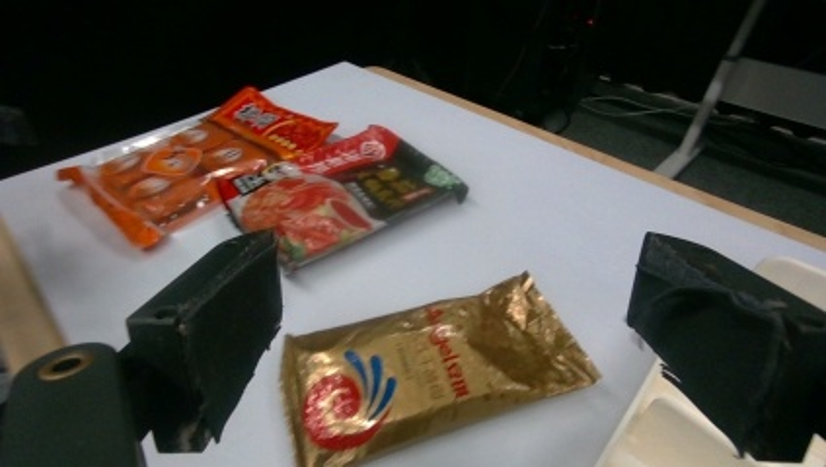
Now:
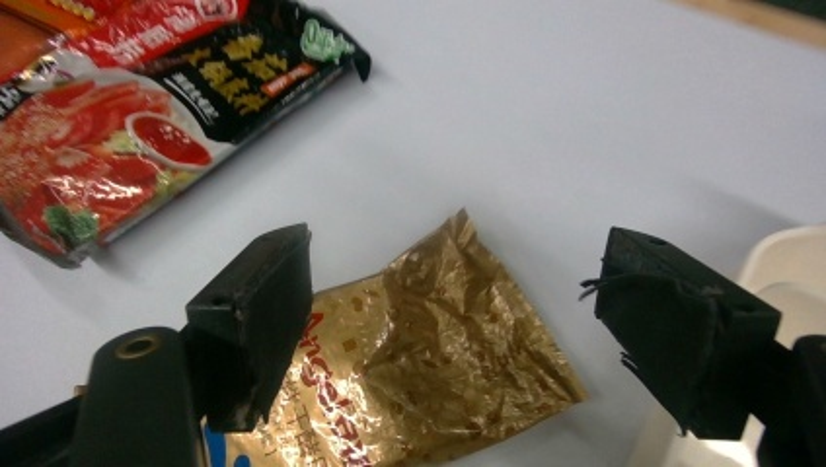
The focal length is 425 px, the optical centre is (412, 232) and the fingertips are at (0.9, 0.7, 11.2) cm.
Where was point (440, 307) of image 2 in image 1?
[510, 322]
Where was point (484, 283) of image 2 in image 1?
[537, 313]
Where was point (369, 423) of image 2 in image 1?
[468, 370]
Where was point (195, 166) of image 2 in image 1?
[363, 230]
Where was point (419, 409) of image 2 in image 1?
[498, 369]
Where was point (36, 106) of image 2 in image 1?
[272, 187]
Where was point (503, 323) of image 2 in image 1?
[548, 336]
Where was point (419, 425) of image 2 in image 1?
[498, 377]
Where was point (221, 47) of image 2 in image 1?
[376, 172]
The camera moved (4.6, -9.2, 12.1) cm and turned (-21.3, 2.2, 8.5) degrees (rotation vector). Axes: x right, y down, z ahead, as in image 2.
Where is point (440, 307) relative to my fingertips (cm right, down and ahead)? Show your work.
In image 1: (510, 322)
Lens distortion: small
Corrected for the turn = (510, 322) rotated by (21.3, -2.2, -8.5) degrees = (493, 148)
Disparity in y = 148 - 307 = -159 px
Pixels from centre = 148 - 232 = -84 px
Depth = (focal length · move down - pixels from centre · move ahead) / disparity = (425 · (-9.2) - (-84) · 12.1) / (-159) = (-3910 - (-1016.4)) / (-159) = -2893.6 / (-159) = 18.2 cm
Right of the camera = (x - centre x) · depth / focal length = (440 - 412) · 18.2 / 425 = 1.2 cm
Down from the camera = (y - centre y) · depth / focal length = (307 - 232) · 18.2 / 425 = 3.2 cm
Offset = (right, down, depth) - fingertips = (1.2, 3.2, 18.2) - (0.9, 0.7, 11.2) = (0.3, 2.5, 7.0) cm
Would the fingertips close on that exact spot? no
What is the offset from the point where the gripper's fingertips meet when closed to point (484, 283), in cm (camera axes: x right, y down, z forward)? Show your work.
In image 1: (537, 313)
Lens distortion: small
Corrected for the turn = (537, 313) rotated by (21.3, -2.2, -8.5) degrees = (519, 135)
Disparity in y = 135 - 283 = -148 px
Pixels from centre = 135 - 232 = -97 px
Depth = (focal length · move down - pixels from centre · move ahead) / disparity = (425 · (-9.2) - (-97) · 12.1) / (-148) = (-3910 - (-1173.7)) / (-148) = -2736.3 / (-148) = 18.5 cm
Right of the camera = (x - centre x) · depth / focal length = (484 - 412) · 18.5 / 425 = 3.1 cm
Down from the camera = (y - centre y) · depth / focal length = (283 - 232) · 18.5 / 425 = 2.2 cm
Offset = (right, down, depth) - fingertips = (3.1, 2.2, 18.5) - (0.9, 0.7, 11.2) = (2.2, 1.5, 7.3) cm
Would the fingertips close on that exact spot? no
